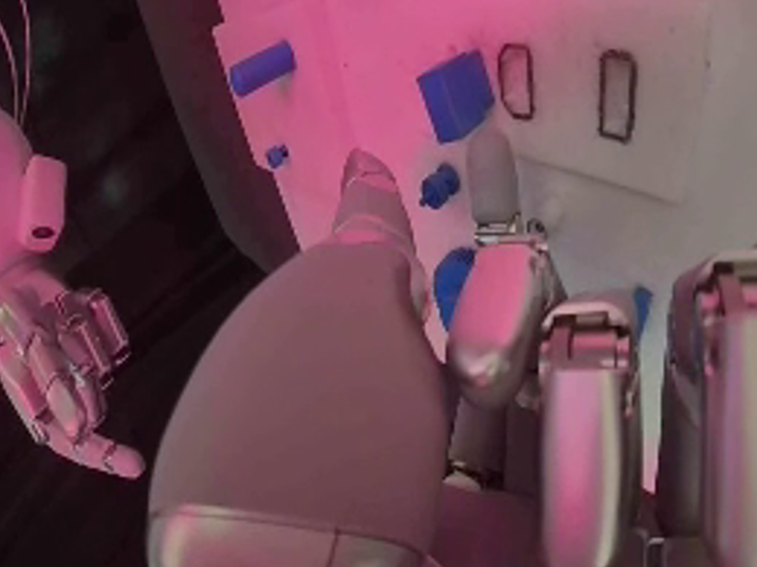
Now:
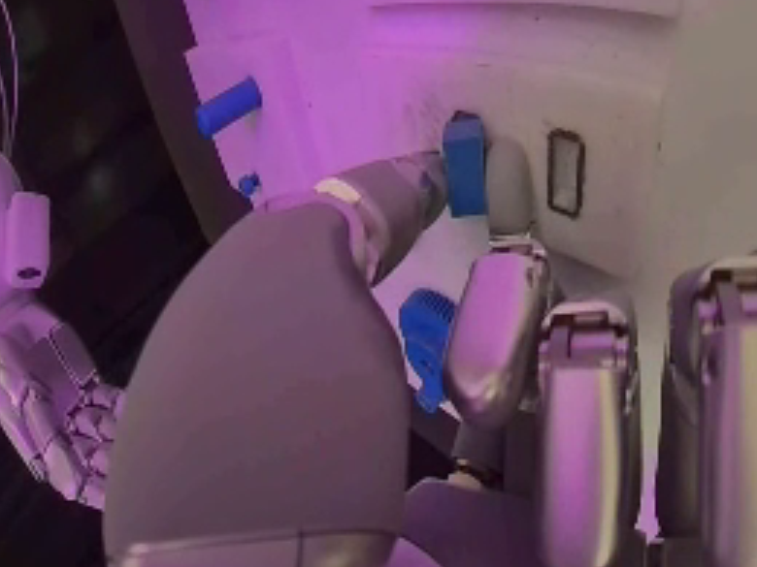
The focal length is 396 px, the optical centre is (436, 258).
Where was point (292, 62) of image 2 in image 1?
[327, 22]
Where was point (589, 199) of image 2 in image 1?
[641, 120]
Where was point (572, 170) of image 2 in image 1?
[623, 92]
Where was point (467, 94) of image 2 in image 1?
[516, 25]
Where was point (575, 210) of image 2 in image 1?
[626, 134]
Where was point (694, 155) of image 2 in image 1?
[741, 69]
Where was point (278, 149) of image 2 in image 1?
[309, 114]
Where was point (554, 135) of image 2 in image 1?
[606, 56]
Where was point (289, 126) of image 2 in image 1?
[323, 88]
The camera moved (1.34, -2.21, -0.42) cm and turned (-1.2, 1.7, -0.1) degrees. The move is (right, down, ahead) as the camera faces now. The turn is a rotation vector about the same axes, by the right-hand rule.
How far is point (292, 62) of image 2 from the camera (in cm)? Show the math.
In image 1: (327, 22)
Lens distortion: too large to triangulate
Depth by eye ≈ 19.9 cm
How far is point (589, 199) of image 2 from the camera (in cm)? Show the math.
In image 1: (641, 120)
Lens distortion: too large to triangulate
Depth by eye ≈ 11.8 cm
